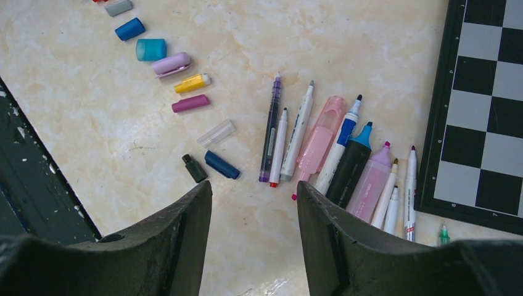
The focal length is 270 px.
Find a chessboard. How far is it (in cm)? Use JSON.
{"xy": [469, 192], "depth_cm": 24.4}
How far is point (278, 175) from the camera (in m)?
0.280
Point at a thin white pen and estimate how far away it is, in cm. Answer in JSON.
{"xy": [304, 112], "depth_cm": 28.2}
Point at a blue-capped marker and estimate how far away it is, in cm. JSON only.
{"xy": [349, 123], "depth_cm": 27.1}
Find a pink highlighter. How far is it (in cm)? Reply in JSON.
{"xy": [312, 155], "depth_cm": 27.3}
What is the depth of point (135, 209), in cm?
29.9
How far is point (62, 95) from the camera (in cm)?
32.9
